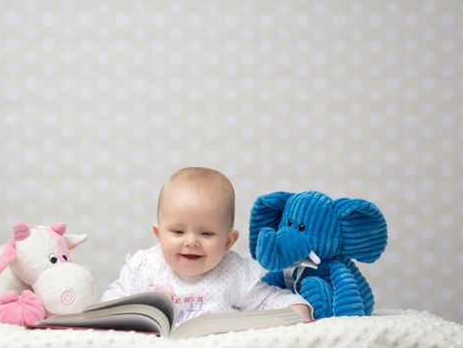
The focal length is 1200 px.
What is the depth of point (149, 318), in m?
1.590
